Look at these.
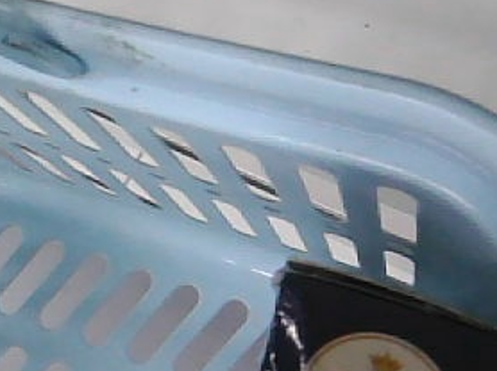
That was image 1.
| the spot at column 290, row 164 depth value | 0.19 m |
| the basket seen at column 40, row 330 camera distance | 0.35 m |
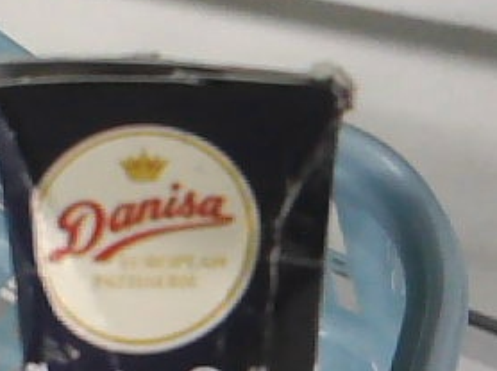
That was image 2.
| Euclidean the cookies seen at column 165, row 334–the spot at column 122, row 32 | 0.49 m |
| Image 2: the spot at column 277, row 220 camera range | 0.09 m |
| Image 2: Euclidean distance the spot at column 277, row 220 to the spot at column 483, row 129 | 0.40 m |
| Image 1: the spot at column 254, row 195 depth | 0.24 m |
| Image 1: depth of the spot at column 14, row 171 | 0.34 m |
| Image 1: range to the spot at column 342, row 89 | 0.16 m |
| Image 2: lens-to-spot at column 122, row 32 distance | 0.56 m |
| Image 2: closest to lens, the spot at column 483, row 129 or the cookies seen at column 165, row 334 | the cookies seen at column 165, row 334 |
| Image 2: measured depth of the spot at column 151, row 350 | 0.08 m |
